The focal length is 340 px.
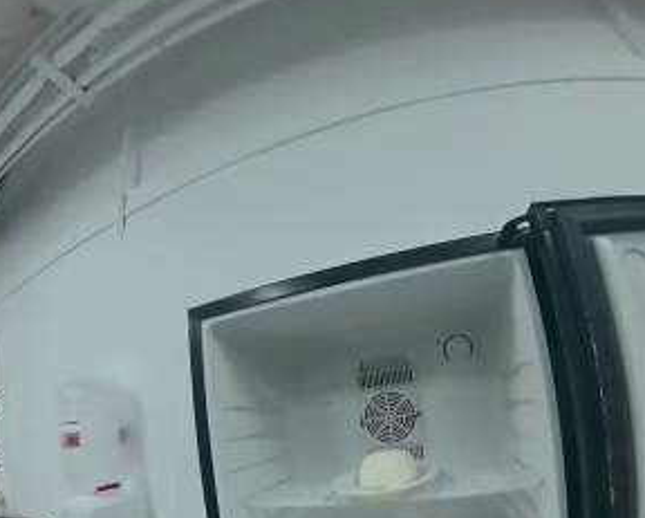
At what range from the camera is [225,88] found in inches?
64.32

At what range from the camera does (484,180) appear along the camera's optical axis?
40.59 inches

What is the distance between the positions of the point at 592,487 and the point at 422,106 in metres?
1.274

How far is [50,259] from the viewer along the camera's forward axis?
5.682 feet

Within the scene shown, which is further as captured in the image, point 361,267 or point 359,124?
point 359,124

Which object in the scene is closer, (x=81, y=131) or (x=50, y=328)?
(x=50, y=328)

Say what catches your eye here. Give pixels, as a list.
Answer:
- wire shelf [489, 485]

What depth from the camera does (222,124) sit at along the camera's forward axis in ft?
5.035

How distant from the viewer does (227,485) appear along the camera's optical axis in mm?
331

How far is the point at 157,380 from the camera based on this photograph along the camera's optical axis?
1156mm

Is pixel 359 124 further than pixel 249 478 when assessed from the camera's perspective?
Yes

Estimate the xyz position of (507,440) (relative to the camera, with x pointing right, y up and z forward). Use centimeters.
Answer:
(26.6, -24.3, 39.2)

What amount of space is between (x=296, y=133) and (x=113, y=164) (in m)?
1.105

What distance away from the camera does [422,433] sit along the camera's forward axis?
446 millimetres

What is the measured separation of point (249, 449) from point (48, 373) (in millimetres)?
1696

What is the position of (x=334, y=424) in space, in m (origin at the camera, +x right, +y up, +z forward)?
(0.019, -0.262, 0.495)

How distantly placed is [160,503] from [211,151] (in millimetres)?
1450

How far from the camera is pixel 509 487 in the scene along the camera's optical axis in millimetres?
258
